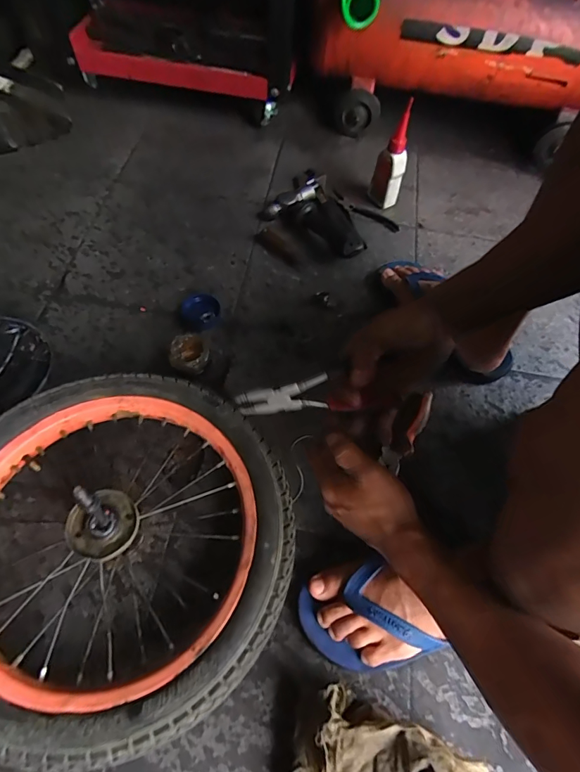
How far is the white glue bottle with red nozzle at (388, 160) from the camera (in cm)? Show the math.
Edge pixels: (411, 97), (379, 208)
True size ~ 21.3 cm
Apparent size = sqrt((411 - 379)**2 + (208 - 97)**2) = 116 px
Focal length ~ 420 px
Distance = focal length * true size / apparent size = 420 * 21.3 / 116 = 77.1 cm
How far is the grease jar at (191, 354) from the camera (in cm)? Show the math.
Edge pixels: (191, 333), (191, 375)
True size ~ 6.3 cm
Apparent size = 375 - 333 = 42 px
Distance = focal length * true size / apparent size = 420 * 6.3 / 42 = 63.0 cm
